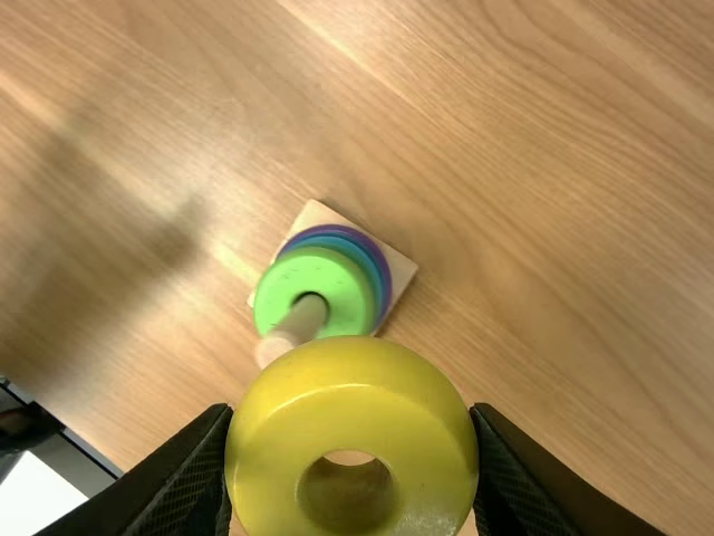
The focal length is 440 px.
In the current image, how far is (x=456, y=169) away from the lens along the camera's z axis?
0.970 ft

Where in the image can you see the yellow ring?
(347, 379)

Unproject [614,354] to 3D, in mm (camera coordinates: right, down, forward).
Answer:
(185, 59, 300)

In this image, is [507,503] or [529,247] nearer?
[507,503]

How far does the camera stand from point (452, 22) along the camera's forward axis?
0.288m

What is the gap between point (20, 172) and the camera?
311mm

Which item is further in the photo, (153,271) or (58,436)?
(58,436)

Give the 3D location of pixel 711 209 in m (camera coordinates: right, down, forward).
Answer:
(0.244, -0.041, 0.289)

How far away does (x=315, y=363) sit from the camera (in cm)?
8.1

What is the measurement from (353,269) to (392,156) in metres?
0.133

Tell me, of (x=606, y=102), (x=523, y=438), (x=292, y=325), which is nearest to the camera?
(x=523, y=438)

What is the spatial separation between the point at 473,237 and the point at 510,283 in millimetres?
41

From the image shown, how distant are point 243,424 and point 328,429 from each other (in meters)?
0.016

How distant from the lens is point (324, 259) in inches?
7.41

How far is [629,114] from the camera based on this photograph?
287 millimetres

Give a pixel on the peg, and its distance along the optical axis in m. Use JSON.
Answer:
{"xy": [295, 328], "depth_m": 0.160}

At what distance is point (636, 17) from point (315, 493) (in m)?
0.346

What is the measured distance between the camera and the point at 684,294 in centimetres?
29.5

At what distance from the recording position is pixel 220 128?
30.1 centimetres
